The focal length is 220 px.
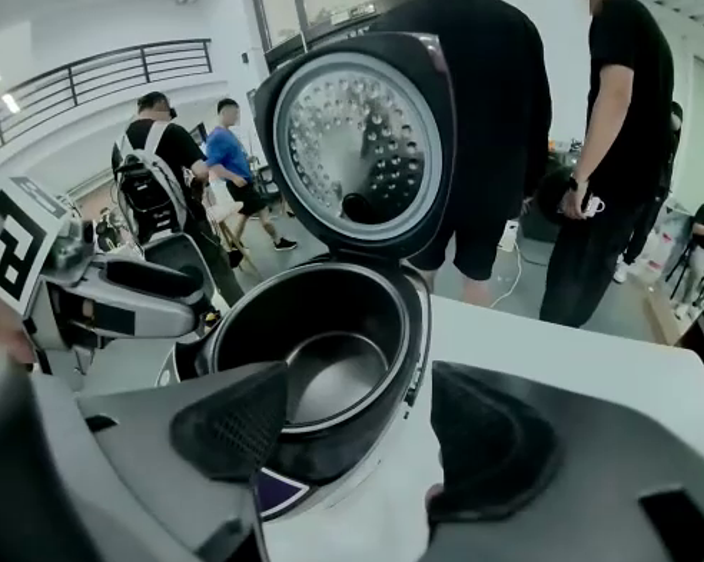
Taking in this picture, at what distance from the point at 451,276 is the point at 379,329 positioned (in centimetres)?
144.7

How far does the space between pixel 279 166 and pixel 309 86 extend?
0.128 meters

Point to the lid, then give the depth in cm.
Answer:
(361, 146), 21.7 cm

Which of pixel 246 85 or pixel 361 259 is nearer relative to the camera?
pixel 361 259

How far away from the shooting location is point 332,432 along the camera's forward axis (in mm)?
166

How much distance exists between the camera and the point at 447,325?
1.428 ft

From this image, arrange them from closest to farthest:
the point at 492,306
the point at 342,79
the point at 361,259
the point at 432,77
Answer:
the point at 432,77
the point at 342,79
the point at 361,259
the point at 492,306

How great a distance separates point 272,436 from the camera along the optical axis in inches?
3.05

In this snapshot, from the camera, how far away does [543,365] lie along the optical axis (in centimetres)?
31.3

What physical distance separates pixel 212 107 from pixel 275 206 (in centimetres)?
278.5

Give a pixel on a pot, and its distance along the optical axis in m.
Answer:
[334,375], 0.353 m

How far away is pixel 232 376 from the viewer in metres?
0.070

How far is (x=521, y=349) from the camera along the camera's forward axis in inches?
13.76

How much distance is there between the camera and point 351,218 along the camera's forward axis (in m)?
0.303

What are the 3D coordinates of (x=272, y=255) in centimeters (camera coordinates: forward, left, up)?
(234.6, 89.5, 27.9)

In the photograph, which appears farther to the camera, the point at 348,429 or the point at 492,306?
the point at 492,306

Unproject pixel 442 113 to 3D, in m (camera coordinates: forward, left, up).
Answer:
(0.142, -0.077, 0.140)

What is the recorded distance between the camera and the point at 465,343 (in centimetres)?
39.3

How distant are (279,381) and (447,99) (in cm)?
22.1
